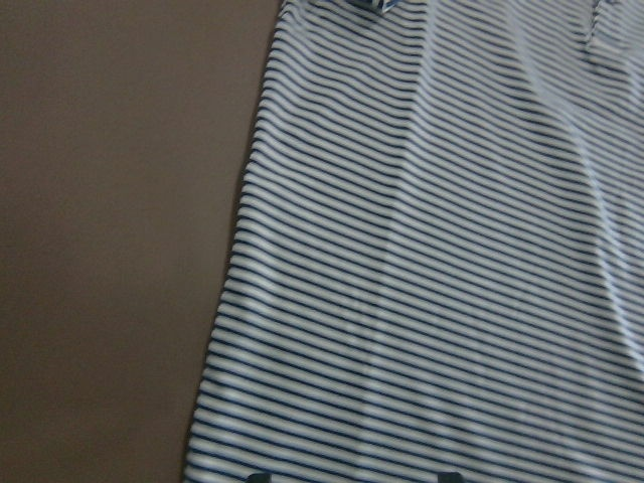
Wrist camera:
Would you say the surface at column 304, row 169 lies more than 38 centimetres from where the camera is? (Y/N) Answer: N
The surface at column 554, row 306 or the surface at column 108, row 144: which one is farther away from the camera? Answer: surface at column 554, row 306
Need depth of the surface at column 17, row 45 from the camera. In centimetres, please. Round it. Leave out the unit. Answer: 23
